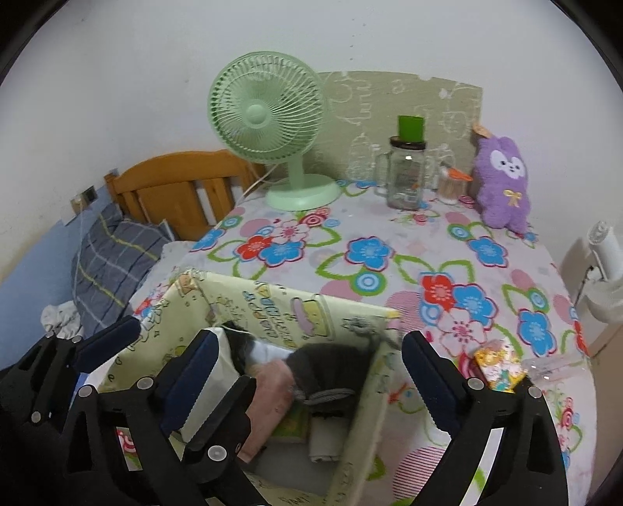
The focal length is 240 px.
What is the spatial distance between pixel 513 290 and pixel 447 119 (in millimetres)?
396

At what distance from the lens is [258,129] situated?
0.345 metres

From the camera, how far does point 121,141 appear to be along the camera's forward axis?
0.710 meters

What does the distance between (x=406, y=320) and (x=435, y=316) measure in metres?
0.039

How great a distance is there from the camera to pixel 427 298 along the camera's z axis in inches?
11.03

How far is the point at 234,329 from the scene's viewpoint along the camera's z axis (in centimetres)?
24.1

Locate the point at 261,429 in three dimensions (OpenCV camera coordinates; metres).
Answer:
(-0.037, 0.125, 0.150)

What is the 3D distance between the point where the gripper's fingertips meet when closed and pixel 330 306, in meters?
0.045

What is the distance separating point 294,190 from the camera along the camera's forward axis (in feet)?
1.682

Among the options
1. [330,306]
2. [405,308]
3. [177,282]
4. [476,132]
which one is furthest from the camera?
[476,132]

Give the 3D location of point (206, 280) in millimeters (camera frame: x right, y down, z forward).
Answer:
(-96, 13, 208)

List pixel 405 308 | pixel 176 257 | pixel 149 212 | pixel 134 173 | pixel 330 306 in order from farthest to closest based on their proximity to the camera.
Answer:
pixel 149 212, pixel 134 173, pixel 176 257, pixel 405 308, pixel 330 306

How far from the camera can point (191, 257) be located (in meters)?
0.405

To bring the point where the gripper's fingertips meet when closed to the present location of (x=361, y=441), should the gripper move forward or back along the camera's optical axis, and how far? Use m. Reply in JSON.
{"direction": "back", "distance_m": 0.027}

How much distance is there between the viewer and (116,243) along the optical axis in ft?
2.491

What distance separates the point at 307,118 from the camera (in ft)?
1.105

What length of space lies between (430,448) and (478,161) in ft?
1.703

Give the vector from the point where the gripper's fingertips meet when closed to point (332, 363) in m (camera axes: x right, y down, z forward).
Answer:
(0.015, 0.033, 0.034)

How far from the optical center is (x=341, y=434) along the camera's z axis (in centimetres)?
15.5

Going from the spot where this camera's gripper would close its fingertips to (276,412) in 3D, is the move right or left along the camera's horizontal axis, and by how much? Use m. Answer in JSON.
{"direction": "left", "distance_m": 0.027}

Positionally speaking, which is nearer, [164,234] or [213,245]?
[213,245]

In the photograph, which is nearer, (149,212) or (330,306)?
(330,306)

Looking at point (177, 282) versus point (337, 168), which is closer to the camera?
point (177, 282)

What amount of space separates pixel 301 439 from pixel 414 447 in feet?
0.336

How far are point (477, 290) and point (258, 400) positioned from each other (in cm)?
30.6

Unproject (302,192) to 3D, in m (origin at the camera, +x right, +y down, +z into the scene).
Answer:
(-0.015, -0.161, 0.505)

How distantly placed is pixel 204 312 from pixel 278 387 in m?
0.113
